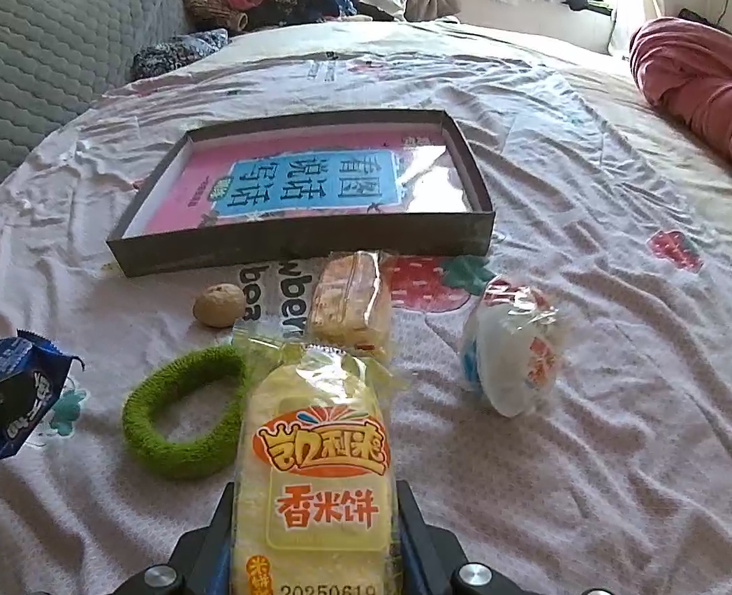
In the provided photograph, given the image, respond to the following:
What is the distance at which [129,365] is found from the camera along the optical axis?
239mm

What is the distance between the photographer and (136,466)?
0.597ft

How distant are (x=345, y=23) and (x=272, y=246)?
146.1 cm

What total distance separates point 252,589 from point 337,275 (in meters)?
0.20

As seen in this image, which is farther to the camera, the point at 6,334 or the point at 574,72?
the point at 574,72

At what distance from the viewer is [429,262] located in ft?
0.99

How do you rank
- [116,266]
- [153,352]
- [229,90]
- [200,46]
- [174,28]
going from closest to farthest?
[153,352] < [116,266] < [229,90] < [200,46] < [174,28]

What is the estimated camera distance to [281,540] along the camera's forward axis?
7.9 cm

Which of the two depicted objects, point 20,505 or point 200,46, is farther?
point 200,46

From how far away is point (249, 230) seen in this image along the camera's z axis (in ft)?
0.99

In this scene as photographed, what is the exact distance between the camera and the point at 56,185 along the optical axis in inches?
18.55

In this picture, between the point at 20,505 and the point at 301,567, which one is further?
the point at 20,505

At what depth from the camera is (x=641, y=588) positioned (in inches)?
5.07

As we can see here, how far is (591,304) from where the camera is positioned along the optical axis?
10.39 inches

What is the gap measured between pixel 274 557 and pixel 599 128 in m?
0.65

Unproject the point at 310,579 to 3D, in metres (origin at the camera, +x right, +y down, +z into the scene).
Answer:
(-0.010, 0.057, 0.073)

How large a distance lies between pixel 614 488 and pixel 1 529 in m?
0.33

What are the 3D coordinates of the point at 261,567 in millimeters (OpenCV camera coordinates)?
(-21, 55, 74)

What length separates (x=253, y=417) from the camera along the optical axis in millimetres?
105

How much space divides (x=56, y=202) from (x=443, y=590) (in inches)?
22.70

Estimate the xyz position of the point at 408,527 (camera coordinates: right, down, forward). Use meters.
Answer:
(0.011, 0.051, 0.086)

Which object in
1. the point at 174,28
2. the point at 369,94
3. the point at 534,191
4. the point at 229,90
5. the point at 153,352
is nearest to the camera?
the point at 153,352

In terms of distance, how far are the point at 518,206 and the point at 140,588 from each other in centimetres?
37.5
